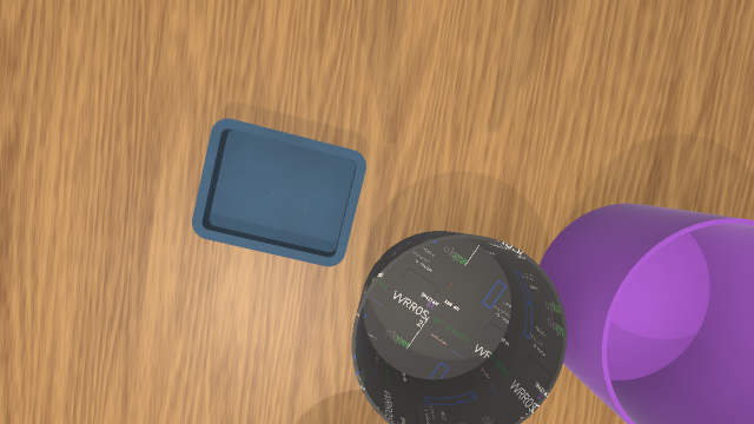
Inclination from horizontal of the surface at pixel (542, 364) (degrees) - 83°
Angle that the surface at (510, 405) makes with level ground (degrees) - 83°
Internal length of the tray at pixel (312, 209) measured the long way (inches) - 2.8 inches
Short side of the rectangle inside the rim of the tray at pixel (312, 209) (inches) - 2.1 inches
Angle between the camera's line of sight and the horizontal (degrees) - 82°
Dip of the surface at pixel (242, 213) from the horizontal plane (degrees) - 0°
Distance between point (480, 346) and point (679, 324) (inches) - 4.8 inches
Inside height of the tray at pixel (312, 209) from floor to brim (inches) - 0.5 inches
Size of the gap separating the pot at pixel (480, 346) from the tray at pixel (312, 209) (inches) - 0.7 inches
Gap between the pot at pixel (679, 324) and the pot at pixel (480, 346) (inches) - 0.2 inches
